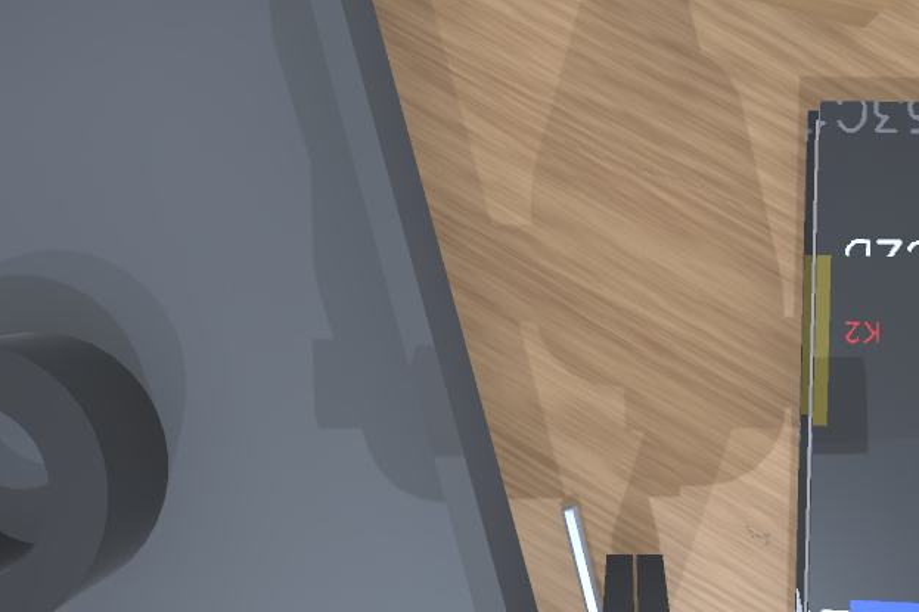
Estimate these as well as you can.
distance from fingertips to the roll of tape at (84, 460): 10 centimetres
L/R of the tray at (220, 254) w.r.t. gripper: Left
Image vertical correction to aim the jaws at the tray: Up
